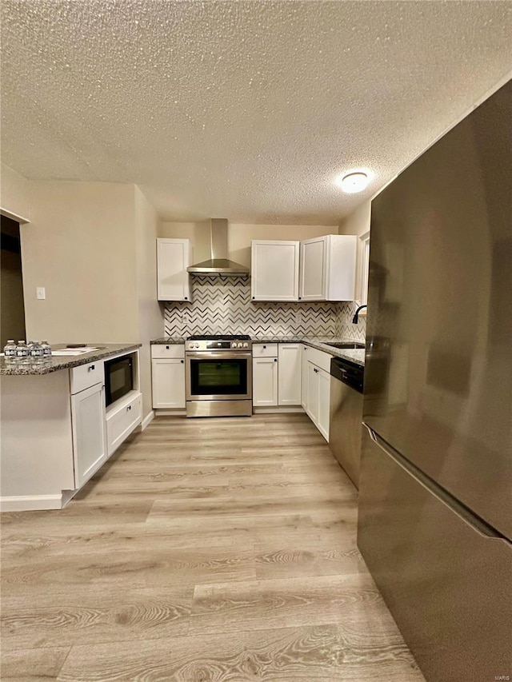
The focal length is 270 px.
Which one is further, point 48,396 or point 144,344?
point 144,344

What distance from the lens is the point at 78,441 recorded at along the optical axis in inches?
65.7

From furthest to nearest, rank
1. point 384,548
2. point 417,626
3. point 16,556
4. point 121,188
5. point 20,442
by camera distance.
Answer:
point 121,188 → point 20,442 → point 16,556 → point 384,548 → point 417,626

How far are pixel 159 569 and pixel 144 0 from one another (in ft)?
8.03

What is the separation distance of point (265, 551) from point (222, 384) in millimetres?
1987

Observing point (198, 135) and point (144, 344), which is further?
point (144, 344)

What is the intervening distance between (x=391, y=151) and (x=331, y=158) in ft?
1.45

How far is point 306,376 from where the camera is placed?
317 centimetres

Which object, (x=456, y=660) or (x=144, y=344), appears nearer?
(x=456, y=660)

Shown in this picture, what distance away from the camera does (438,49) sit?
4.09 ft

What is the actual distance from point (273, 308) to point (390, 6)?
115 inches

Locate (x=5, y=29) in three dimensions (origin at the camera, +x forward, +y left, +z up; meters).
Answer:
(1.19, 1.11, 1.39)

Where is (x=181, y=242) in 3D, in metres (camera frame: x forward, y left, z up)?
(3.34, 0.93, 1.22)

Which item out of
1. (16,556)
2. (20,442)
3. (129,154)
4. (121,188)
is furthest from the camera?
(121,188)

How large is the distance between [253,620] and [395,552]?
2.00 ft

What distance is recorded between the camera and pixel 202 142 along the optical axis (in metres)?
1.94

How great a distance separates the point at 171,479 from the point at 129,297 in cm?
177

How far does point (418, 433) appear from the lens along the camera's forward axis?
868 millimetres

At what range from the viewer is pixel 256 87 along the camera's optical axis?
4.81 feet

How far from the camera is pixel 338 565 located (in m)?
1.28

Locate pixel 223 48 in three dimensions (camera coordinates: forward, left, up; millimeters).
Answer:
(1259, 152, 1375)

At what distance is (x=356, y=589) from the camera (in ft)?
3.83

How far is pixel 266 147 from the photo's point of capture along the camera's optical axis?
6.54 feet
